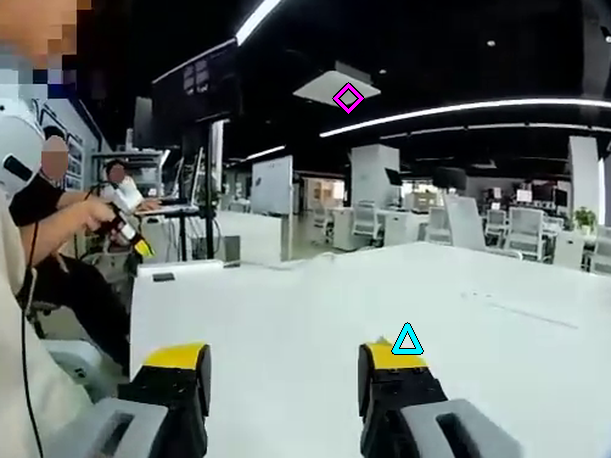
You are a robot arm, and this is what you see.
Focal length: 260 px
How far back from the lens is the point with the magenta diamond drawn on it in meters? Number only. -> 3.408
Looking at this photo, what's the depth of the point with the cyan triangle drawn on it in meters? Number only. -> 0.317
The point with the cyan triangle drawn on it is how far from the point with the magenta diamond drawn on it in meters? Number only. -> 3.760
